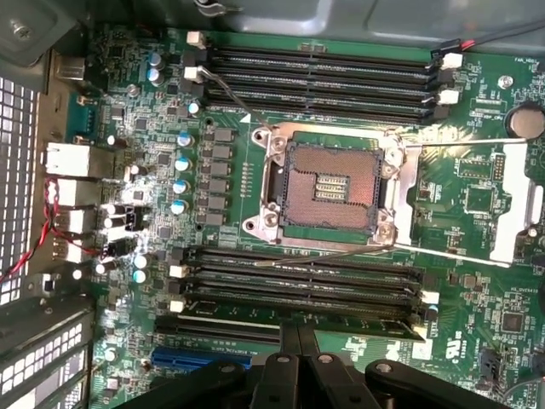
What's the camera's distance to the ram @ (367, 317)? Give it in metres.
0.207

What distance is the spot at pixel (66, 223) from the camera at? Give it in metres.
0.200

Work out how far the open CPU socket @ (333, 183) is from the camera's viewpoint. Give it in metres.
0.208

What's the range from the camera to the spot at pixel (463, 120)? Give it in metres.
0.204

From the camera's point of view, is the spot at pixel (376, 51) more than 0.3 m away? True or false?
False

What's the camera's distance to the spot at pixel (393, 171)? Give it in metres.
0.204

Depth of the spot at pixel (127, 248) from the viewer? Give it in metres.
0.215

